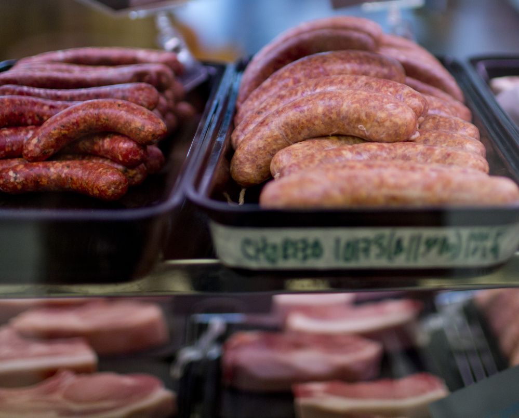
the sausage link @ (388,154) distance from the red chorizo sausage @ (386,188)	2.3 in
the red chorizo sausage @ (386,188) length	6.0 in
